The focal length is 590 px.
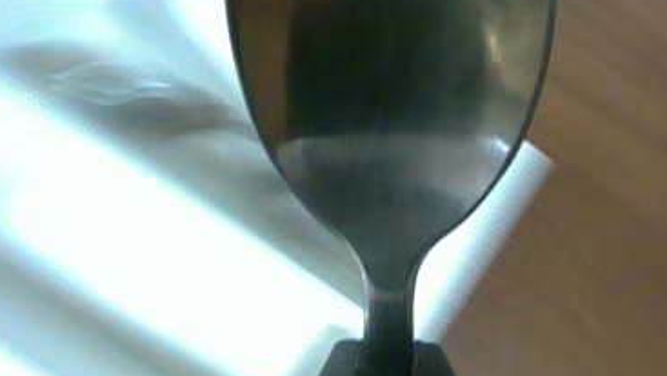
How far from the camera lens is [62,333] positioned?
318mm

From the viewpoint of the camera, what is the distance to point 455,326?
1.084 feet

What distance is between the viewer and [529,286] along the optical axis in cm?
33.3

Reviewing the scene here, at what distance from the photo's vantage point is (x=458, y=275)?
333 mm

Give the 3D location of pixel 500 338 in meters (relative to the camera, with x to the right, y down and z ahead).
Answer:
(0.095, 0.085, 0.330)

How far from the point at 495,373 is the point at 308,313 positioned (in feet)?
0.360

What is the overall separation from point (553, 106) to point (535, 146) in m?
0.028

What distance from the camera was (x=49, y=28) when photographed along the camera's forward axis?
1.079ft

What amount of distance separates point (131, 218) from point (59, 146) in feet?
0.169

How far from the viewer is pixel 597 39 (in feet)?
1.138

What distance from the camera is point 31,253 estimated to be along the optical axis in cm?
32.4

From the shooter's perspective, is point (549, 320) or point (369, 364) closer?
point (369, 364)

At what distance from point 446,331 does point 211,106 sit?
0.182m

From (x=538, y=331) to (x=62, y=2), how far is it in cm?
32.1

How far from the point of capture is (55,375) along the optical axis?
308 millimetres

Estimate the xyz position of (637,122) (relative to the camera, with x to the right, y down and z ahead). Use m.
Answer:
(0.185, -0.040, 0.343)

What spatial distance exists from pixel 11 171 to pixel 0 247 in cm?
4.0

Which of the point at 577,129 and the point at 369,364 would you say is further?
the point at 577,129

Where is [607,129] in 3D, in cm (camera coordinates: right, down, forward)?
(16.6, -3.5, 34.2)

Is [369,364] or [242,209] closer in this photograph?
[369,364]

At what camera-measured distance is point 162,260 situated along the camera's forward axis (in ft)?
1.066
